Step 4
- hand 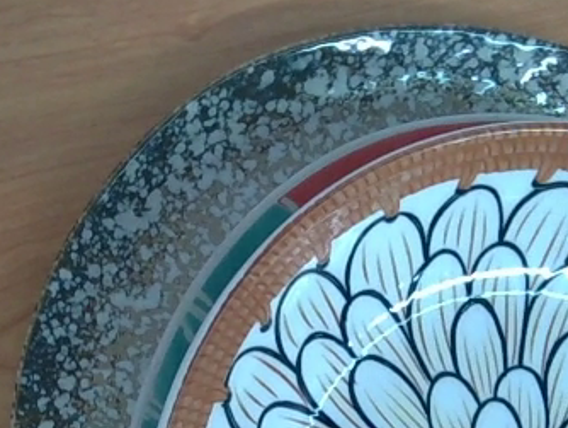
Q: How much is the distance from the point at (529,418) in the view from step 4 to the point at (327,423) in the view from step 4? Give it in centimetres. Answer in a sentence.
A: The direct distance between the point at (529,418) in the view from step 4 and the point at (327,423) in the view from step 4 works out to 5.7 centimetres.
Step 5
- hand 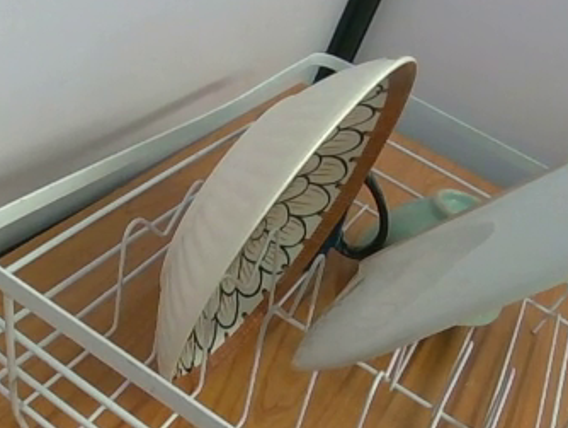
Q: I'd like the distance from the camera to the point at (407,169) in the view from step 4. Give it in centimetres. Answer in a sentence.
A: The estimated depth of the point at (407,169) in the view from step 4 from the camera is 16.7 centimetres.
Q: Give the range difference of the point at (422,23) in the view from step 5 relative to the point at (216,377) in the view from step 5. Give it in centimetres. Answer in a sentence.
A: The distance from the camera to the point at (422,23) in the view from step 5 exceeds that to the point at (216,377) in the view from step 5 by 44.0 centimetres.
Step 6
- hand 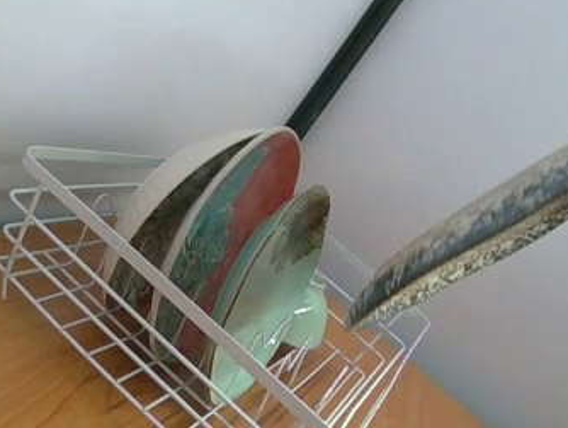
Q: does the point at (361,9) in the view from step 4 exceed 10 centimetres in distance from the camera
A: yes
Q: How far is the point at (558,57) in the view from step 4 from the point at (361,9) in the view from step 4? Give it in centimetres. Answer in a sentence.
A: The distance separating the point at (558,57) in the view from step 4 and the point at (361,9) in the view from step 4 is roughly 6.7 centimetres.
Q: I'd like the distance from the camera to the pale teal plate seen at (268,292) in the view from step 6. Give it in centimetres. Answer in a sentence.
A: The distance from the camera to the pale teal plate seen at (268,292) in the view from step 6 is 52.0 centimetres.
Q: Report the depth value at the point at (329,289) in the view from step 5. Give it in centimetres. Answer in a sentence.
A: As far as I can tell, the point at (329,289) in the view from step 5 is 51.4 centimetres from the camera.
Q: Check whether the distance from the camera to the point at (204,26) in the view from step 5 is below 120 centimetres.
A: yes
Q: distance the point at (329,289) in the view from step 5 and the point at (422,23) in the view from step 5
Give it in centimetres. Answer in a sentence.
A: Taking depth into account, the point at (329,289) in the view from step 5 and the point at (422,23) in the view from step 5 are 44.4 centimetres apart.
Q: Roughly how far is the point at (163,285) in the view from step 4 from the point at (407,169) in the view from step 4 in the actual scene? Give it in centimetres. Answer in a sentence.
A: The distance separating the point at (163,285) in the view from step 4 and the point at (407,169) in the view from step 4 is roughly 8.4 centimetres.
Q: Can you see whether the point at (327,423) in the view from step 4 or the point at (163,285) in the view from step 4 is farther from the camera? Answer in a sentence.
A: Of the two, the point at (327,423) in the view from step 4 and the point at (163,285) in the view from step 4, the farther is the point at (163,285) in the view from step 4.
